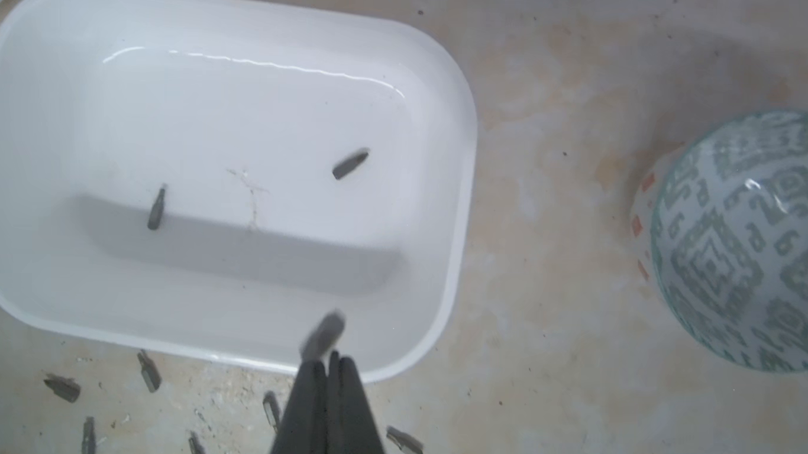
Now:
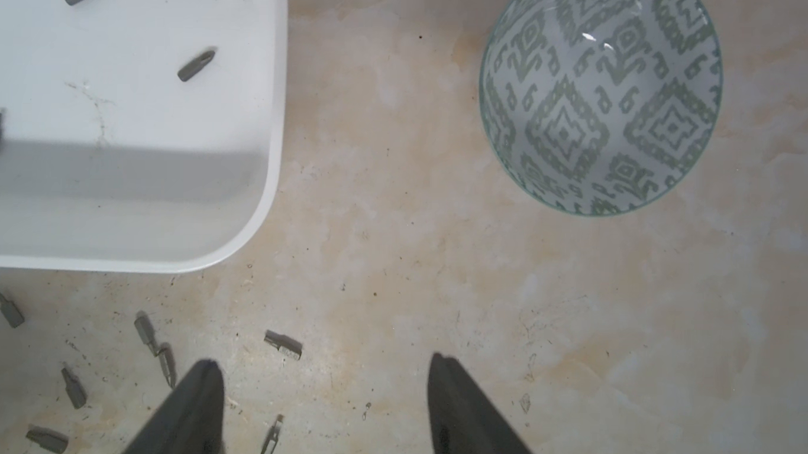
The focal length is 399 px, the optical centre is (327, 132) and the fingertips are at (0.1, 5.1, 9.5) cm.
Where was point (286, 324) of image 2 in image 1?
[409, 422]
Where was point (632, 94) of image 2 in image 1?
[790, 238]
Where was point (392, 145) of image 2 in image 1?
[529, 256]
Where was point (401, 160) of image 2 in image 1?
[537, 271]
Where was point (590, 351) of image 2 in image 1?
out of view
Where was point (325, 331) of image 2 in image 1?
[447, 434]
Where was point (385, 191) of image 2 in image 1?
[519, 300]
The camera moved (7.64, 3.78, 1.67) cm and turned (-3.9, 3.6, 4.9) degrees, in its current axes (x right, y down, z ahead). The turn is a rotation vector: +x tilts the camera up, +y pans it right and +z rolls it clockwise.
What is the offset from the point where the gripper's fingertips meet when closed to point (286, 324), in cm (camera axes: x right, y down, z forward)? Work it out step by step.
Match in image 1: (409, 422)
Lens distortion: small
Without the rotation = (409, 422) rotated by (3.9, -3.6, -4.9) degrees = (402, 373)
Shift in x = 402 - 286 = 116 px
Pixels from centre = 402 - 327 = 75 px
Depth = (focal length * move right - pixels from centre * move ahead) / shift = (399 * 7.64 - 75 * 1.67) / 116 = (3048.36 - 125.25) / 116 = 2923.11 / 116 = 25.2 cm
Right of the camera: about -2.6 cm
Down from the camera: about 11.3 cm
Offset = (right, down, depth) - fingertips = (-2.6, 11.3, 25.2) - (0.1, 5.1, 9.5) = (-2.7, 6.2, 15.7) cm
Between the fingers? no
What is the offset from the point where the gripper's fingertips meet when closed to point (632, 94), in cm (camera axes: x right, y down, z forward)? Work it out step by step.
Match in image 1: (790, 238)
Lens distortion: small
Without the rotation = (790, 238) rotated by (3.9, -3.6, -4.9) degrees = (736, 168)
Shift in x = 736 - 632 = 104 px
Pixels from centre = 736 - 327 = 409 px
Depth = (focal length * move right - pixels from centre * move ahead) / shift = (399 * 7.64 - 409 * 1.67) / 104 = (3048.36 - 683.03) / 104 = 2365.33 / 104 = 22.7 cm
Right of the camera: about 17.4 cm
Down from the camera: about -2.0 cm
Offset = (right, down, depth) - fingertips = (17.4, -2.0, 22.7) - (0.1, 5.1, 9.5) = (17.3, -7.1, 13.2) cm
Between the fingers? no
